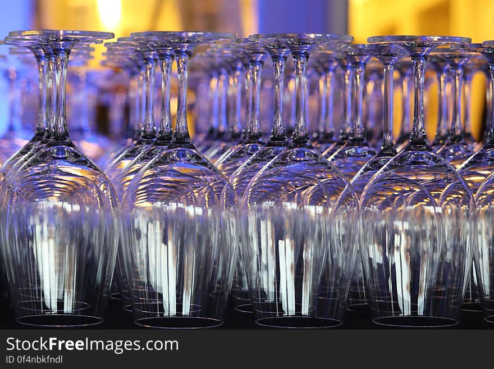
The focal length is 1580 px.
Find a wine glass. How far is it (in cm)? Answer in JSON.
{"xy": [179, 222], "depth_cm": 111.5}
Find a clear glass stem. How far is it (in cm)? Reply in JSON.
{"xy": [60, 94], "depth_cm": 114.4}
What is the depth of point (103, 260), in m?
1.127
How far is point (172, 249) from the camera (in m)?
1.122
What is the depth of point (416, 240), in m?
1.124
